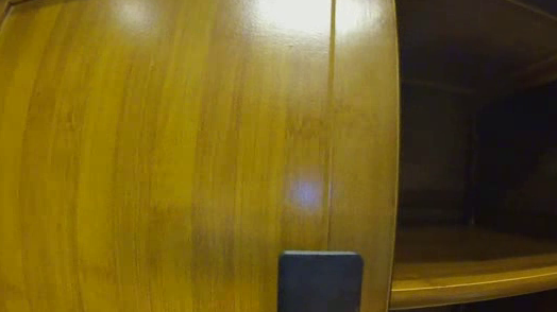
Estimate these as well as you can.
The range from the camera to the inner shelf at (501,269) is 178 millimetres.
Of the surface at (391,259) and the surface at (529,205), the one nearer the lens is the surface at (391,259).
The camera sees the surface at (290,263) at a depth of 118 millimetres.
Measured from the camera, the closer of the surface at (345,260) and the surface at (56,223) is the surface at (345,260).
